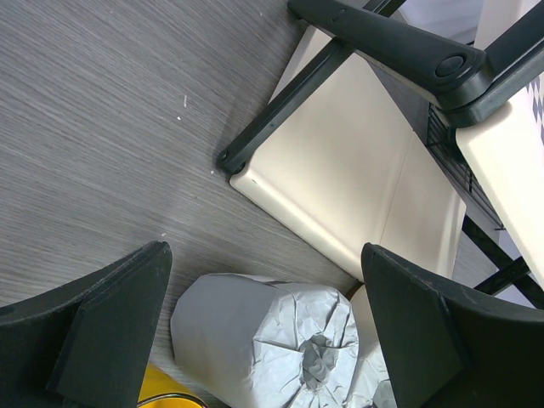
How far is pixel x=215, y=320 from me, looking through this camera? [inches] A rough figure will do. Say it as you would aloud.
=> nine inches
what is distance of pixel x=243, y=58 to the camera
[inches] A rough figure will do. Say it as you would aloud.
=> thirteen inches
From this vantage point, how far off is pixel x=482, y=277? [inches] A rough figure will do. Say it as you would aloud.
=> thirty inches
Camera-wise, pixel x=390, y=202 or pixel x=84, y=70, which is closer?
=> pixel x=84, y=70
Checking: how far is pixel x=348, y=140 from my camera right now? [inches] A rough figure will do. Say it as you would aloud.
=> sixteen inches
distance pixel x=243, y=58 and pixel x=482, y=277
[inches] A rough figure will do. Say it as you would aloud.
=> twenty-nine inches
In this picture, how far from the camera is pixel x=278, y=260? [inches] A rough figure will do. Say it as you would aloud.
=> fourteen inches
